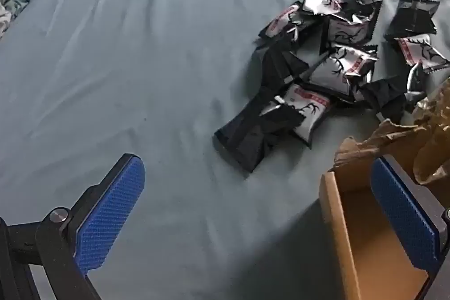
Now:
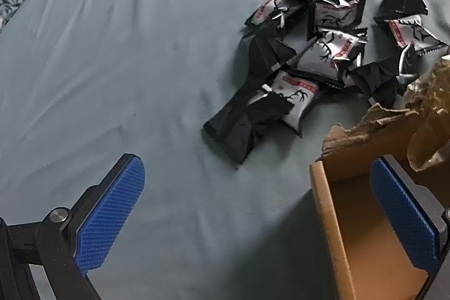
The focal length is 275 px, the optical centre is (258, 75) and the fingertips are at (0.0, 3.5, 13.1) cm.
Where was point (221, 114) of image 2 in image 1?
[233, 124]
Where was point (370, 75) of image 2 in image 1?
[379, 91]
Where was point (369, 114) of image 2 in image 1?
[380, 129]
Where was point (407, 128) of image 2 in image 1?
[415, 143]
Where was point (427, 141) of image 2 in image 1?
[433, 156]
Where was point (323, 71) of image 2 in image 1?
[335, 86]
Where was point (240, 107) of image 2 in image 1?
[252, 117]
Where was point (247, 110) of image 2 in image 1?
[259, 120]
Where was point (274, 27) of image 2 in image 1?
[288, 40]
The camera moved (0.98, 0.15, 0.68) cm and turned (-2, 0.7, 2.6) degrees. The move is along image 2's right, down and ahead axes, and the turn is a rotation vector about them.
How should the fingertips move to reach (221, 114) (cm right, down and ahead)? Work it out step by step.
Match in image 1: (233, 124)
Lens distortion: small
Corrected for the turn = (233, 124) rotated by (2, -0.7, -2.6) degrees = (232, 115)
Shift in x = 232 - 221 = 11 px
Pixels from centre = 232 - 258 = -26 px
Depth = (focal length * move right - pixels from centre * move ahead) / shift = (275 * 0.98 - (-26) * 0.68) / 11 = (269.5 - (-17.68)) / 11 = 287.18 / 11 = 26.1 cm
Right of the camera = (x - centre x) * depth / focal length = (221 - 258) * 26.1 / 275 = -3.5 cm
Down from the camera = (y - centre y) * depth / focal length = (114 - 75) * 26.1 / 275 = 3.7 cm
Offset = (right, down, depth) - fingertips = (-3.5, 3.7, 26.1) - (0.0, 3.5, 13.1) = (-3.5, 0.2, 13.0) cm
Would closing now pinch that exact spot? no
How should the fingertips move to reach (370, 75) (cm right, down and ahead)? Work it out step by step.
Match in image 1: (379, 91)
Lens distortion: small
Corrected for the turn = (379, 91) rotated by (2, -0.7, -2.6) degrees = (375, 76)
Shift in x = 375 - 370 = 5 px, too small to triangulate
Depth ≈ 22.8 cm
Right of the camera ≈ 9.8 cm
Down from the camera ≈ 0.0 cm
Offset = (right, down, depth) - fingertips = (9.8, 0.0, 22.8) - (0.0, 3.5, 13.1) = (9.8, -3.5, 9.7) cm
Would closing now pinch that exact spot? no
